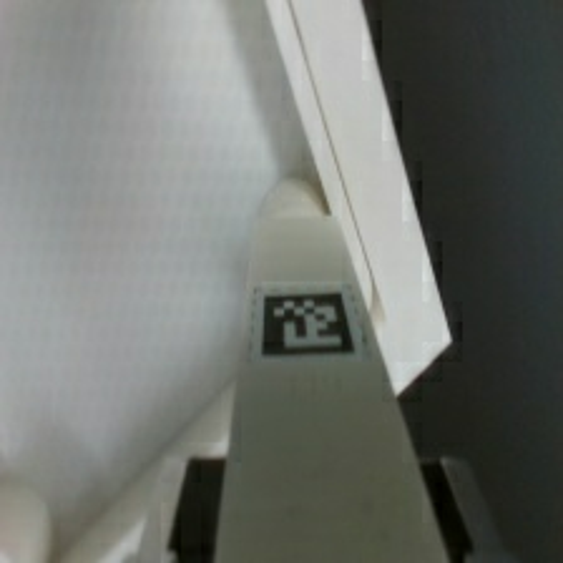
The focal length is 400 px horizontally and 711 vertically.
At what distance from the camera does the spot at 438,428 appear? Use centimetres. The spot at 438,428 sits about 20.4 centimetres away.
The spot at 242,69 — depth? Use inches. Roughly 6.5 inches.
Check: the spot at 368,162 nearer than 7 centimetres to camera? nope
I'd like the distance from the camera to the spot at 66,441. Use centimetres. About 19.5 centimetres from the camera.
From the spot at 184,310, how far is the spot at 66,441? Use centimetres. Looks like 7.2 centimetres.
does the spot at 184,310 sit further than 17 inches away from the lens nope
